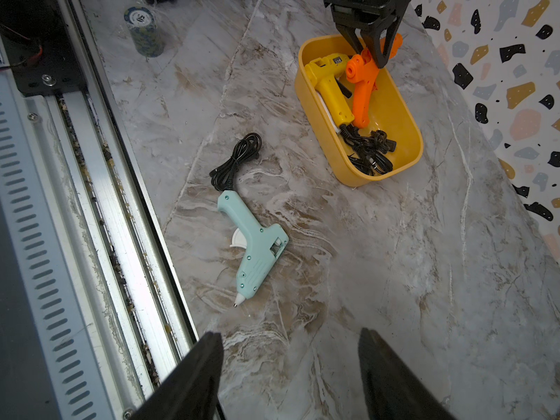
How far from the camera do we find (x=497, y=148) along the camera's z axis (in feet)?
1.784

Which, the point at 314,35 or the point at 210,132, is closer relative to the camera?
the point at 210,132

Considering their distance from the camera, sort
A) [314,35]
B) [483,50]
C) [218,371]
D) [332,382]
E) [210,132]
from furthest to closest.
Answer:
1. [483,50]
2. [314,35]
3. [210,132]
4. [332,382]
5. [218,371]

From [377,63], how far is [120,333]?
462 millimetres

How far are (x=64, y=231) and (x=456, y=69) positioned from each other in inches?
32.62

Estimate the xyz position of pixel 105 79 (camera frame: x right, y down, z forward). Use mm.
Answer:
(-251, -176, 352)

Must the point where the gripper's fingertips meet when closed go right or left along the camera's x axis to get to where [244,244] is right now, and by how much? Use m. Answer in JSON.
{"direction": "left", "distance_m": 0.054}

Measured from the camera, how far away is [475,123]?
532 mm

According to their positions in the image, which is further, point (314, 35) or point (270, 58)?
point (314, 35)

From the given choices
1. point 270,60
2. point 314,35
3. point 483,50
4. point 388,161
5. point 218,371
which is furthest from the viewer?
point 483,50

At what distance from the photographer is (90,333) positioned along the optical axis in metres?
0.274

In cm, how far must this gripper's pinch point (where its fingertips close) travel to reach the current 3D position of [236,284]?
24.1

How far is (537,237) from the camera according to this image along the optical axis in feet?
1.613

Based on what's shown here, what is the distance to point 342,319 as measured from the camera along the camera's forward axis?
0.346m

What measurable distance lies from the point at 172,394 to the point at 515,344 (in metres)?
0.603

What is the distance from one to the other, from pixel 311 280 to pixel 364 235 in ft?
0.388

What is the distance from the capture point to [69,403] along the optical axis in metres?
0.257

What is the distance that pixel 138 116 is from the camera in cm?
34.8

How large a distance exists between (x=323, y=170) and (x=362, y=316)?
0.226 meters

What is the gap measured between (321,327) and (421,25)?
2.312 ft

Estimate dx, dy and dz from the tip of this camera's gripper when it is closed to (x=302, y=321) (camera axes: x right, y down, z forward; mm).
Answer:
(26, 97, 236)

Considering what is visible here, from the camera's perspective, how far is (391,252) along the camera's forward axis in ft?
1.289

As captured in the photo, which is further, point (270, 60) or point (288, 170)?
point (270, 60)

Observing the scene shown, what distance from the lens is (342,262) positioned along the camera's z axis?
368 millimetres

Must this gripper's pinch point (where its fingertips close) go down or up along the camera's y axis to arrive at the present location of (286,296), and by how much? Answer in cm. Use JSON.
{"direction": "down", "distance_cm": 6.5}

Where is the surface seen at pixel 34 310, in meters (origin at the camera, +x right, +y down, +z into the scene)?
(-0.264, 0.102, 0.269)

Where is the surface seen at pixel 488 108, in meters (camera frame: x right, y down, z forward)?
(0.500, -0.227, 0.536)
